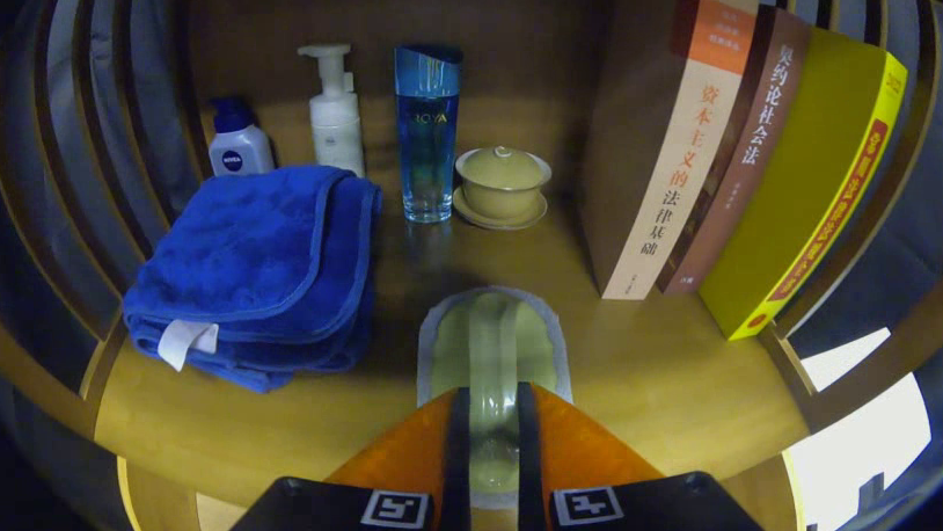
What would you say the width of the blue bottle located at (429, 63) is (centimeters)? That'd be about 4.7 cm.
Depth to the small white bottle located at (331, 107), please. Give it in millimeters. Its depth is about 284 mm.
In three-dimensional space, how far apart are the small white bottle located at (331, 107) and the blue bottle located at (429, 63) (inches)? Around 3.9 in, point to point.
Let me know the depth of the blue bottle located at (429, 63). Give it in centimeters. I'd say 24.4 cm.
